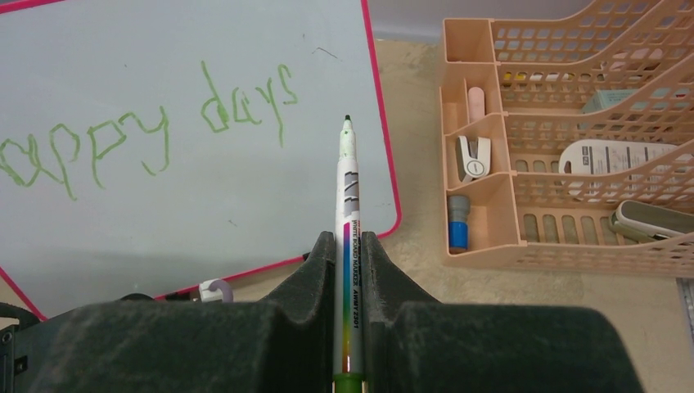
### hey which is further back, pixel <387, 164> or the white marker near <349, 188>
The more distant is pixel <387, 164>.

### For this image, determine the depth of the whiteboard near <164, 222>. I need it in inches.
It's 14.5 in away.

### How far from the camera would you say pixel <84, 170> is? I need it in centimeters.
It's roughly 33.1 cm from the lens.

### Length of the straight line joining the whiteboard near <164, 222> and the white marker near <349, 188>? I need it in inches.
Somewhere around 11.4 in.

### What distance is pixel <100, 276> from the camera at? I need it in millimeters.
The depth is 380 mm.

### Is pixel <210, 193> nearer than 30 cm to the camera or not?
no

